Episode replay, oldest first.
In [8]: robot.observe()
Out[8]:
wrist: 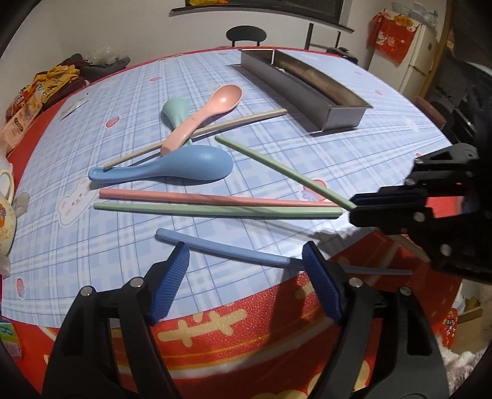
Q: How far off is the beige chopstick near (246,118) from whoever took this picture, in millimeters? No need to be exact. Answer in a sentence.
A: The distance between the lens and the beige chopstick near (246,118) is 207 millimetres.
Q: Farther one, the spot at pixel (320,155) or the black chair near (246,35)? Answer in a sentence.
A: Out of the spot at pixel (320,155) and the black chair near (246,35), the one further from the camera is the black chair near (246,35).
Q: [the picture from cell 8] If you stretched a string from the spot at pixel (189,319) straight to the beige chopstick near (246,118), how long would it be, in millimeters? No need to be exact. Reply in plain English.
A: Straight-line distance, the spot at pixel (189,319) to the beige chopstick near (246,118): 205 millimetres.
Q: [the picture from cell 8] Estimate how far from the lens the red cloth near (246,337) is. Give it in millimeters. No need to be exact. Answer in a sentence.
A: The estimated depth of the red cloth near (246,337) from the camera is 97 millimetres.
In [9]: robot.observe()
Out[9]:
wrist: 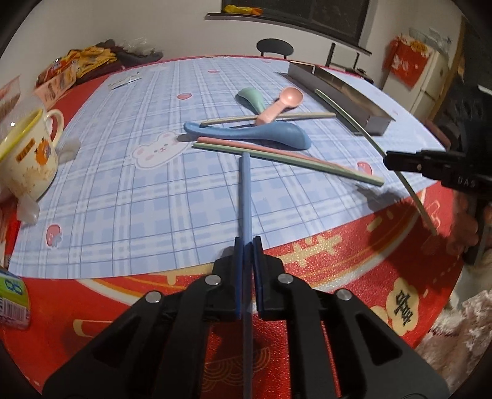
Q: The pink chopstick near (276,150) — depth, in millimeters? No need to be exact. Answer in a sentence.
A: The distance from the camera to the pink chopstick near (276,150) is 190 millimetres.
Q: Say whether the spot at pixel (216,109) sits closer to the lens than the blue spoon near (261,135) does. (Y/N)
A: N
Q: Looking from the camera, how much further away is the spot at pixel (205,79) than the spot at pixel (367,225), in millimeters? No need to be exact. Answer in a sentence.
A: The front-to-back separation from the spot at pixel (367,225) back to the spot at pixel (205,79) is 171 millimetres.
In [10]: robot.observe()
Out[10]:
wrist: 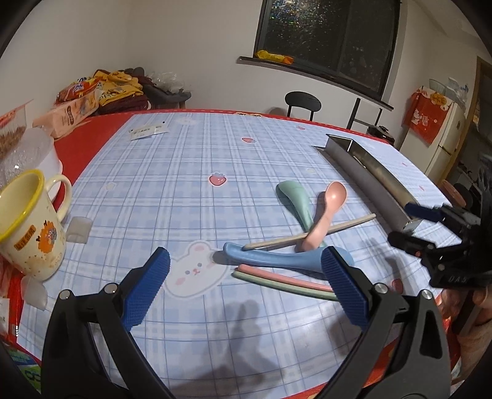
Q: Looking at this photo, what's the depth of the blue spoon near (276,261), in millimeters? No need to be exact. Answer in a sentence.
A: The distance from the camera to the blue spoon near (276,261) is 176 millimetres.
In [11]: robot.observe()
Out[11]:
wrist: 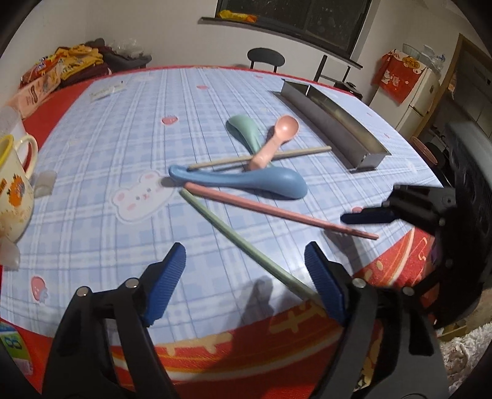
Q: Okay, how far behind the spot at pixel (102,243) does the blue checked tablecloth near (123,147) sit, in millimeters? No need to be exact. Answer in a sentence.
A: From the camera, the blue checked tablecloth near (123,147) is more distant than the spot at pixel (102,243) by 72 millimetres.
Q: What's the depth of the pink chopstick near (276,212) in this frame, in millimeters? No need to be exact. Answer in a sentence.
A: The distance between the camera and the pink chopstick near (276,212) comes out to 180 millimetres.
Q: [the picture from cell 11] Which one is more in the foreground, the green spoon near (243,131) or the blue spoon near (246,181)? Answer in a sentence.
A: Between the green spoon near (243,131) and the blue spoon near (246,181), the lens is nearest to the blue spoon.
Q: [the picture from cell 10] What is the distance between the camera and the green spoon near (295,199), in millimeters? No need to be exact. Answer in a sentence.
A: By my estimate, the green spoon near (295,199) is 240 millimetres from the camera.
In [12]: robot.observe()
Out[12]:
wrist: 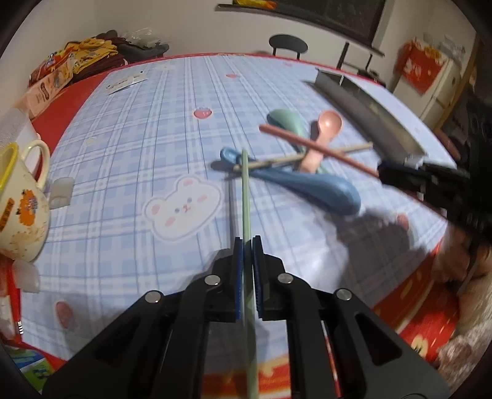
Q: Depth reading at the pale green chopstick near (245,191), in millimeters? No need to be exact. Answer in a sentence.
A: The depth of the pale green chopstick near (245,191) is 147 millimetres.
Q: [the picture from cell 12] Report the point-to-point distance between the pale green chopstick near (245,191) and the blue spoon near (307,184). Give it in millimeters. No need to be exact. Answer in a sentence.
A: The vector from the pale green chopstick near (245,191) to the blue spoon near (307,184) has a length of 59 millimetres.
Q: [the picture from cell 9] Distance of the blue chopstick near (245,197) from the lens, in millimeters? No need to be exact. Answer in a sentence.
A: The estimated depth of the blue chopstick near (245,197) from the camera is 154 millimetres.
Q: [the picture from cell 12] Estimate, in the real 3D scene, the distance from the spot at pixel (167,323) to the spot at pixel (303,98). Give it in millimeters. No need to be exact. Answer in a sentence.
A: From the spot at pixel (167,323) to the spot at pixel (303,98) it is 359 millimetres.
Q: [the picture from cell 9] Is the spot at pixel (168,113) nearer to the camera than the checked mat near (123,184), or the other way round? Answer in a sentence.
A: The checked mat near (123,184) and the spot at pixel (168,113) differ in depth, and the closer of them is the checked mat near (123,184).
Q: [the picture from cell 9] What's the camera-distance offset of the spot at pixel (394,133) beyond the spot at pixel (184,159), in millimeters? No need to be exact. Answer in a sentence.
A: The depth of the spot at pixel (394,133) exceeds that of the spot at pixel (184,159) by 126 millimetres.
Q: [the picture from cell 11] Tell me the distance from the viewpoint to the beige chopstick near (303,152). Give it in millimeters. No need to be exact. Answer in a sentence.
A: The depth at the beige chopstick near (303,152) is 254 millimetres.
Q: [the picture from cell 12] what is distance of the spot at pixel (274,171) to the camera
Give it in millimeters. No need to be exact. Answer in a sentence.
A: Relative to the camera, the spot at pixel (274,171) sits at a depth of 176 millimetres.
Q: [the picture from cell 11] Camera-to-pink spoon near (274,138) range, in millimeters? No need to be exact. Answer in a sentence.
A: The distance between the camera and the pink spoon near (274,138) comes out to 225 millimetres.
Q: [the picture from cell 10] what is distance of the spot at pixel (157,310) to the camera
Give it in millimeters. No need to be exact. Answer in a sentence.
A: In camera coordinates, the spot at pixel (157,310) has a depth of 124 millimetres.
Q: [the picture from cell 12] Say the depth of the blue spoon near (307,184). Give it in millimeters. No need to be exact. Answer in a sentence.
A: Measured from the camera, the blue spoon near (307,184) is 165 millimetres away.
